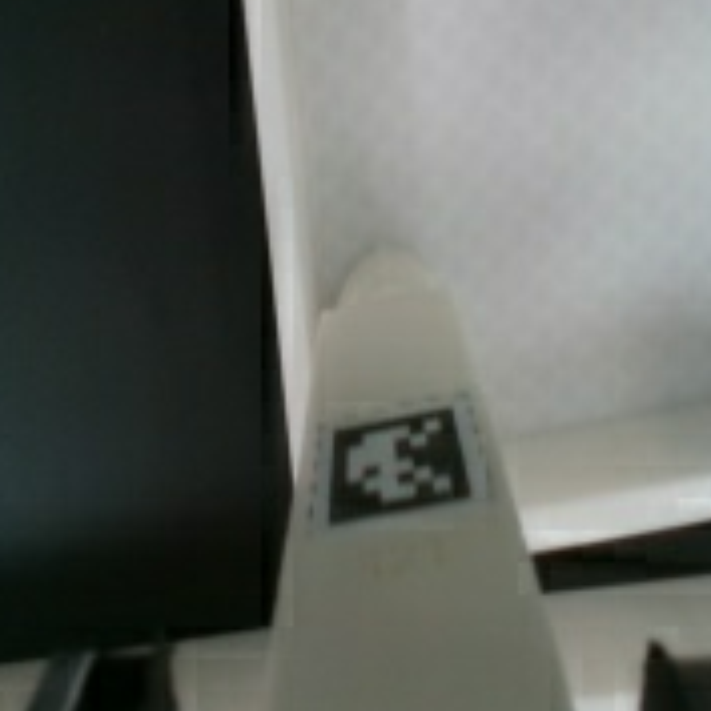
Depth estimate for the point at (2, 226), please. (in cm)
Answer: 17.5 centimetres
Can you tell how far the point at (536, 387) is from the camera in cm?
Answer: 17.7 centimetres
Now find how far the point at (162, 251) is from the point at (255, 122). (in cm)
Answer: 3.3 centimetres
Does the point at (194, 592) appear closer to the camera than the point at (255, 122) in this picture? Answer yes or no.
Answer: No
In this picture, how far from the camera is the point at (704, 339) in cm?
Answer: 17.3 centimetres
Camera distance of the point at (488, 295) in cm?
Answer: 17.3 centimetres
